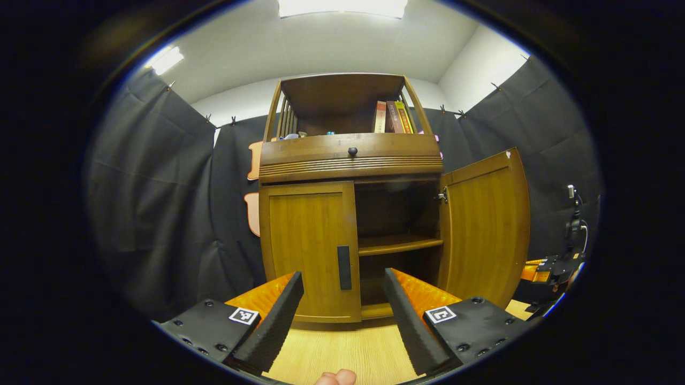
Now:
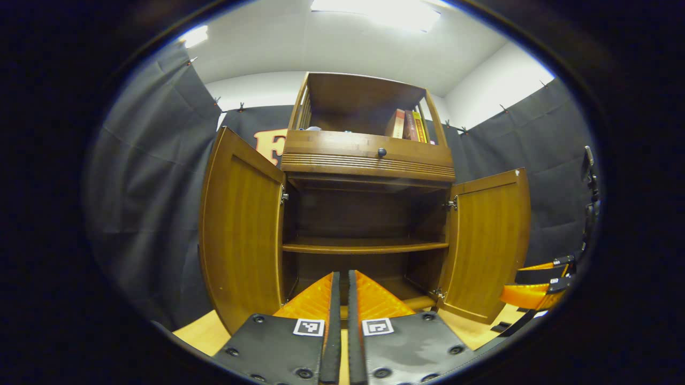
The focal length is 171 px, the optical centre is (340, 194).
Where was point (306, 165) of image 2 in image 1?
[280, 175]
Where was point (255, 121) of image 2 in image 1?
[249, 132]
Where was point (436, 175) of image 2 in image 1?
[421, 167]
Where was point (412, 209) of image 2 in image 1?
[409, 203]
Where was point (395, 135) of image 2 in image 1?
[377, 129]
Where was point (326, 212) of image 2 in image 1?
hidden
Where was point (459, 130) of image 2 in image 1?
[456, 114]
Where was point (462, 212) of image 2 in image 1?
[453, 204]
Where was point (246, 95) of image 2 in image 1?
[238, 108]
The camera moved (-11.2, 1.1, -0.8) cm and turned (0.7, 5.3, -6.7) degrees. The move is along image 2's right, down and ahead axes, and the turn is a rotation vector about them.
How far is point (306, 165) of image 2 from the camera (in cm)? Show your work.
In image 1: (280, 175)
Lens distortion: small
With the camera's turn undone = (280, 175) rotated by (-0.7, -5.3, 6.7) degrees = (264, 168)
Parallax in x = 264 − 306 = -42 px
Pixels from centre = 264 − 340 = -76 px
Depth = (focal length × move right − pixels from centre × move ahead) ÷ parallax = (171 × (-11.2) − (-76) × (-0.8)) ÷ (-42) = (-1915.2 − 60.8) ÷ (-42) = -1976 ÷ (-42) = 47.0 cm
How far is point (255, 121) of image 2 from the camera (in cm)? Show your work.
In image 1: (249, 132)
Lens distortion: too large to triangulate
Depth by eye ≈ 103.3 cm
